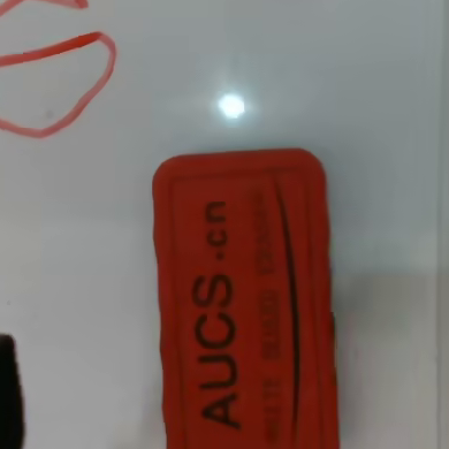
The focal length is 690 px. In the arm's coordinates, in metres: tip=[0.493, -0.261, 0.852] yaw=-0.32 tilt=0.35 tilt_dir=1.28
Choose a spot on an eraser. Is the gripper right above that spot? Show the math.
Eraser: pixel (241, 217)
Where the gripper would land: (278, 267)
Offset right in the picture ≈ -0.012 m
Offset up in the picture ≈ 0.016 m
Picture right, in the arm's axes = (cos(yaw), sin(yaw)) = (cos(-0.32), sin(-0.32)) = (0.949, -0.315)
Picture up, in the arm's axes = (-sin(yaw), cos(yaw)) = (0.315, 0.949)
Move = offset right · picture right + offset up · picture up = -0.012 · (0.949, -0.315) + 0.016 · (0.315, 0.949) = (-0.006, 0.019) m
Target = tip + move = (0.493, -0.261) + (-0.006, 0.019) = (0.487, -0.242) m
Length of the move = √((-0.006)² + 0.019²) = 0.01992 m
Lined up (within 0.02 m)? 0.01992 < 0.02, so yes
